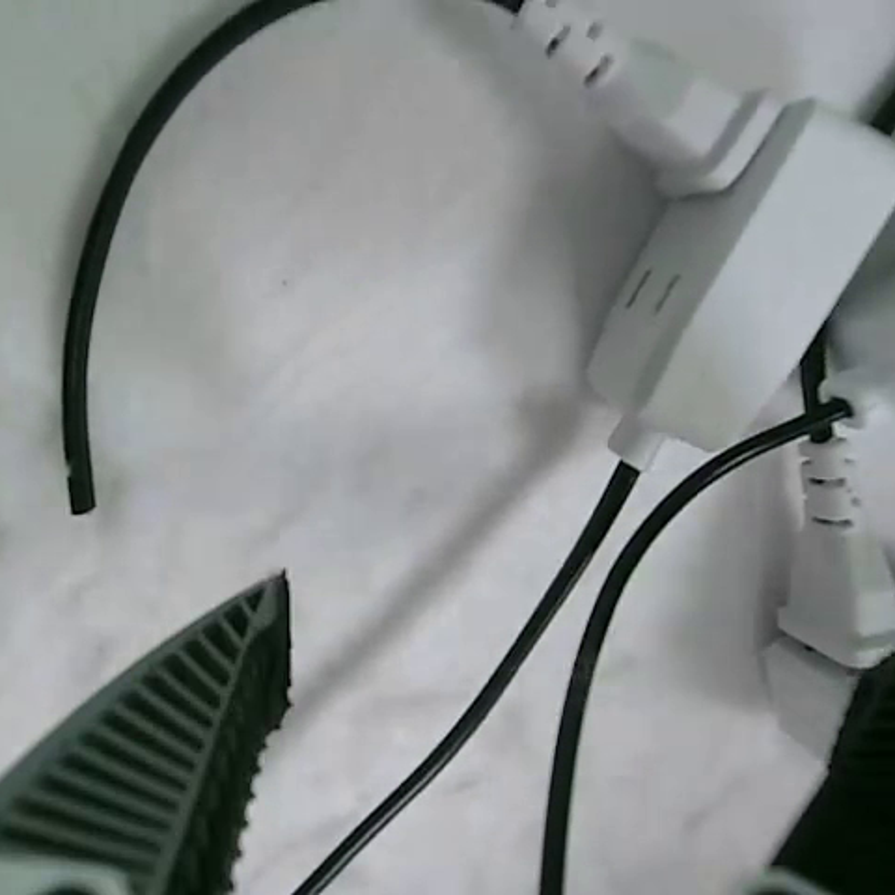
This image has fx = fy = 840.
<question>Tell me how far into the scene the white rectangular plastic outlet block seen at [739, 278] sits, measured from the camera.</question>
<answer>126 millimetres.</answer>
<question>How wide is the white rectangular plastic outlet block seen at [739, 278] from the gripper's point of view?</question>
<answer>33 millimetres.</answer>
